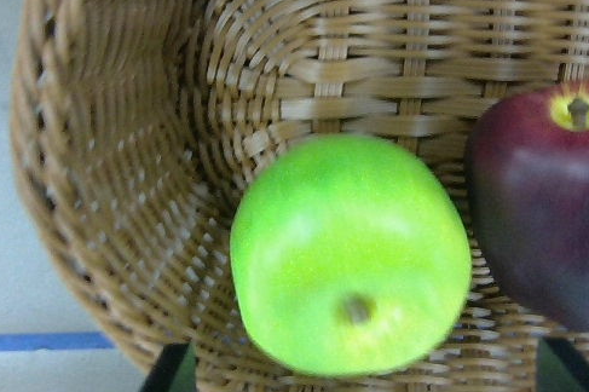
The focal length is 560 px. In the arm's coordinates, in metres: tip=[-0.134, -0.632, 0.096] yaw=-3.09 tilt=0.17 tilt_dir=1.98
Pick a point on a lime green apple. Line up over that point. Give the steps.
Lime green apple: pixel (351, 254)
Spot straight below the gripper: (355, 325)
Error right in the image ~ -0.002 m
Error up in the image ~ 0.024 m
Image right, in the arm's axes = (cos(yaw), sin(yaw)) = (cos(-3.09), sin(-3.09)) = (-0.999, -0.052)
Image up, in the arm's axes = (-sin(yaw), cos(yaw)) = (0.052, -0.999)
Move = error right * image right + error up * image up = -0.002 * (-0.999, -0.052) + 0.024 * (0.052, -0.999) = (0.003, -0.024) m
Target = tip + move = (-0.134, -0.632) + (0.003, -0.024) = (-0.131, -0.656) m
Distance to move = sqrt(0.003**2 + (-0.024)**2) = 0.024 m
Lined up to begin with (within 0.02 m)? 0.024 >= 0.02, so no
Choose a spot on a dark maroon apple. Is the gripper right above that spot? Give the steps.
Dark maroon apple: pixel (585, 169)
Spot straight below the gripper: (355, 325)
Error right in the image ~ 0.073 m
Error up in the image ~ 0.043 m
Image right, in the arm's axes = (cos(yaw), sin(yaw)) = (cos(-3.09), sin(-3.09)) = (-0.999, -0.052)
Image up, in the arm's axes = (-sin(yaw), cos(yaw)) = (0.052, -0.999)
Move = error right * image right + error up * image up = 0.073 * (-0.999, -0.052) + 0.043 * (0.052, -0.999) = (-0.071, -0.047) m
Target = tip + move = (-0.134, -0.632) + (-0.071, -0.047) = (-0.205, -0.679) m
Distance to move = sqrt((-0.071)**2 + (-0.047)**2) = 0.085 m
Lined up (within 0.02 m)? 0.085 >= 0.02, so no
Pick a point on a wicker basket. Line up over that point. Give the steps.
Wicker basket: pixel (227, 11)
Spot straight below the gripper: (355, 325)
Error right in the image ~ -0.039 m
Error up in the image ~ 0.093 m
Image right, in the arm's axes = (cos(yaw), sin(yaw)) = (cos(-3.09), sin(-3.09)) = (-0.999, -0.052)
Image up, in the arm's axes = (-sin(yaw), cos(yaw)) = (0.052, -0.999)
Move = error right * image right + error up * image up = -0.039 * (-0.999, -0.052) + 0.093 * (0.052, -0.999) = (0.044, -0.091) m
Target = tip + move = (-0.134, -0.632) + (0.044, -0.091) = (-0.090, -0.723) m
Distance to move = sqrt(0.044**2 + (-0.091)**2) = 0.101 m
Lined up to begin with (within 0.02 m)? 0.101 >= 0.02, so no
